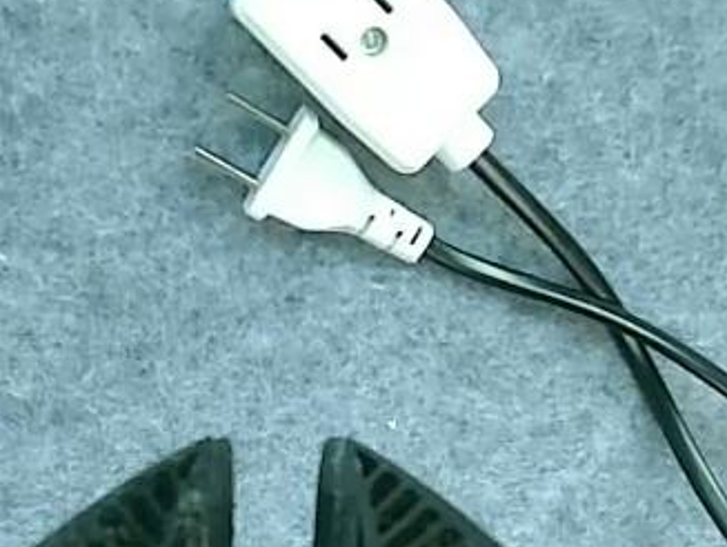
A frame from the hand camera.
What's the range from the camera to the point at (194, 476) (centimetres)?
12
What's the z-distance of the single outlet socket at (363, 32) from the camera (centimetres)?
19
From this vantage point, how far off is the point at (83, 187) (centimetres)?
21
In this picture, how far from the camera is the point at (205, 163) (centimetres)?
21
which one is more distant the point at (361, 67) or the point at (605, 532)
point at (605, 532)
how far the point at (83, 187) from the single outlet socket at (363, 32)
(Unit: centimetres)
7
What's the distance to the point at (665, 34) from the camera position (centimetres)?
22
